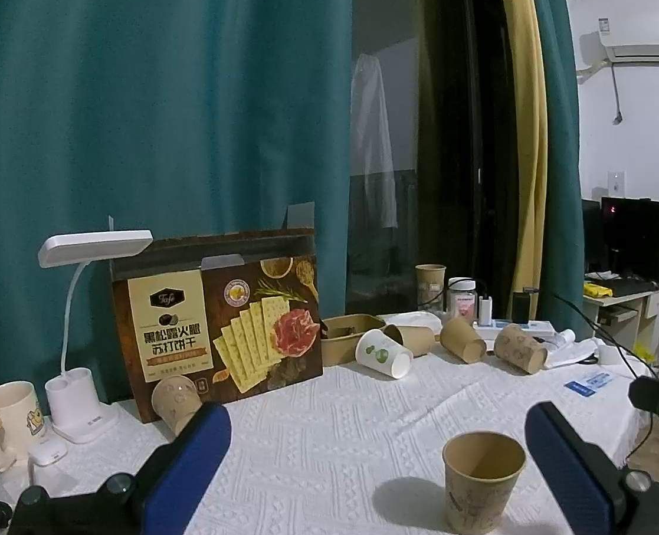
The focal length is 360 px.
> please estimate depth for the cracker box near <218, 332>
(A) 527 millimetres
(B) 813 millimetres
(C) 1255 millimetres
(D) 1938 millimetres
A
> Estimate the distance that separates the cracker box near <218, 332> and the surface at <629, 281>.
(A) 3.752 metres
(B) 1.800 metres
B
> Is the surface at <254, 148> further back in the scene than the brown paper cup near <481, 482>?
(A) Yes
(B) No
A
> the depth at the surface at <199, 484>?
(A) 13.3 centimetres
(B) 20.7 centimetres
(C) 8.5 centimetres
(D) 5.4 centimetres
C
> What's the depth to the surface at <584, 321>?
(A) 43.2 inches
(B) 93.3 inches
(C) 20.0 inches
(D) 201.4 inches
A
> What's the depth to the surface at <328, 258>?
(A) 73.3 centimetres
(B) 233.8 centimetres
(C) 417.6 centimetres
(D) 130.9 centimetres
A
